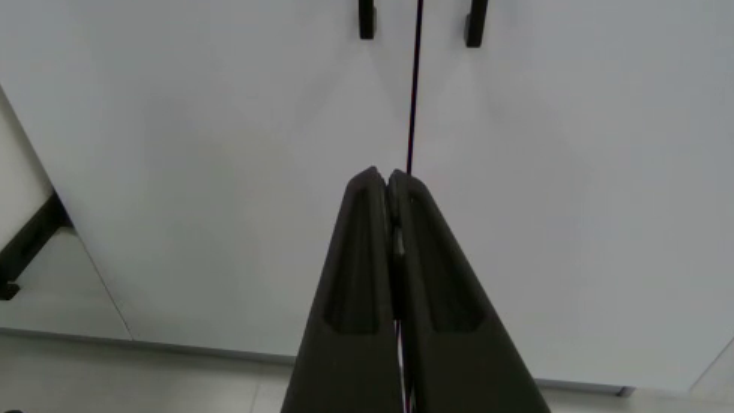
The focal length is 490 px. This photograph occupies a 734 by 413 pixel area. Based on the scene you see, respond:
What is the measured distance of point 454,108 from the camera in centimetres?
43.2

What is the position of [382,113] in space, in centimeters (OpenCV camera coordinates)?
(1.3, -8.3, 43.8)

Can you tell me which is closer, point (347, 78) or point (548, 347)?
point (347, 78)

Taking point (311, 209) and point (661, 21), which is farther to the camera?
point (311, 209)

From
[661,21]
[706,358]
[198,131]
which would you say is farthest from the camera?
[706,358]

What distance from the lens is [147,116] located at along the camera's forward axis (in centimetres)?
45.4

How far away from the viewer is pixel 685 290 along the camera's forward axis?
0.57 m

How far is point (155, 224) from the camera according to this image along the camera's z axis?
1.802 feet

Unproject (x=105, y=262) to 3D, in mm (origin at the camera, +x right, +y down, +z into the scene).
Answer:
(-327, 70, 599)

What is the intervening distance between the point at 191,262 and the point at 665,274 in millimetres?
547

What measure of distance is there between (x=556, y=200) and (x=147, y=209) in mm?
434

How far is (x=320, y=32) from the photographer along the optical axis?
0.39m

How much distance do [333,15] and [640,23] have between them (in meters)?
0.23

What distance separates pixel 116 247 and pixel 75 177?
106 millimetres

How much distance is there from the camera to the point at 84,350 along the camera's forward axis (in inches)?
30.59

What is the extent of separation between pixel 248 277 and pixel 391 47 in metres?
0.34

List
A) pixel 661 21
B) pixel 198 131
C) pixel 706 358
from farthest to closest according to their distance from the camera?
pixel 706 358
pixel 198 131
pixel 661 21

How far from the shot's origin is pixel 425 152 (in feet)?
1.52

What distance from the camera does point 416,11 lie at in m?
0.38

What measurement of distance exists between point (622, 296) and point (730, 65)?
0.29 m

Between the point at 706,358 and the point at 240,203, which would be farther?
the point at 706,358

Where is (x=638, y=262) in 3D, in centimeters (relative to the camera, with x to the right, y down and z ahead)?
(29.7, 6.1, 54.3)

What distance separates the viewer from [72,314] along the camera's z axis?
68.4 cm
